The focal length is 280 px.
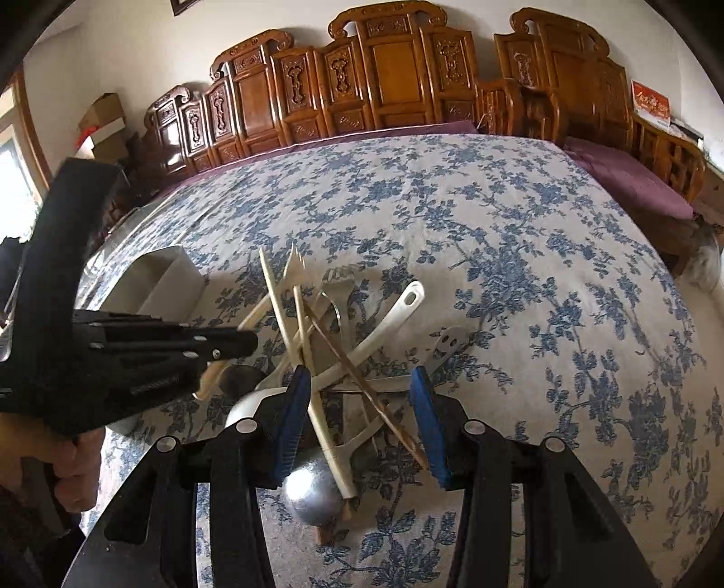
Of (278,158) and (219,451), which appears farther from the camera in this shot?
(278,158)

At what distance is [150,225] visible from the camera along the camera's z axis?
0.546 metres

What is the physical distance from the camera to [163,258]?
0.913ft

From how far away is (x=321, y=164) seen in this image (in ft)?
1.571

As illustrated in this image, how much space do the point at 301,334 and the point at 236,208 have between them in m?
0.344

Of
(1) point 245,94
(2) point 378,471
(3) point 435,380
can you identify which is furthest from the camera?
(1) point 245,94

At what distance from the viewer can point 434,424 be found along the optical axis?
0.083 metres

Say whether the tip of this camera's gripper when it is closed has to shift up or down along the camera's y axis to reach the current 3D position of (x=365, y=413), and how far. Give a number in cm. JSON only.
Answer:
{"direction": "down", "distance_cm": 2.8}

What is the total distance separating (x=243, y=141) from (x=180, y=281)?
1.335m

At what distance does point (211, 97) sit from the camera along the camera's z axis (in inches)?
41.51

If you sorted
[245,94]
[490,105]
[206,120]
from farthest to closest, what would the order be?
[206,120] > [245,94] > [490,105]

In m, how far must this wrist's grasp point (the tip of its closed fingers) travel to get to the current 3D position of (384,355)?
0.057

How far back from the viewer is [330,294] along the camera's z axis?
0.227 m

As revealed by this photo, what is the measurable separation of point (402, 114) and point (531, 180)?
0.917 metres

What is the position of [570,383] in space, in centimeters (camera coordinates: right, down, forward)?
(13.6, 5.1, 13.7)

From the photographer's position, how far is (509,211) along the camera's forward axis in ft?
0.886

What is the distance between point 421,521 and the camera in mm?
110

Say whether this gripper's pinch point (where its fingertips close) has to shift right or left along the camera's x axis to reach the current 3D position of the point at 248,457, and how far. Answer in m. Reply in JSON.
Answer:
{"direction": "left", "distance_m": 0.031}

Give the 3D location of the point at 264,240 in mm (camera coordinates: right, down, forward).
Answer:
(-117, -80, 321)

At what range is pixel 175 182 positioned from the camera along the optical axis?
141.0cm

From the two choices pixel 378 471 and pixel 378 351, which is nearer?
pixel 378 471

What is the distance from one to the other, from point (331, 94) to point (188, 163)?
100.1 centimetres

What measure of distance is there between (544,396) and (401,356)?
9.9 cm

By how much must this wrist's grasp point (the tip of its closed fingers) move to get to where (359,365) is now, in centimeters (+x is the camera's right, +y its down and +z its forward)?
(-0.2, 0.3, 5.3)

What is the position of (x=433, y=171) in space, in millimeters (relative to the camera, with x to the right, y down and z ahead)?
(108, -198, 368)

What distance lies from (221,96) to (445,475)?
5.615 ft
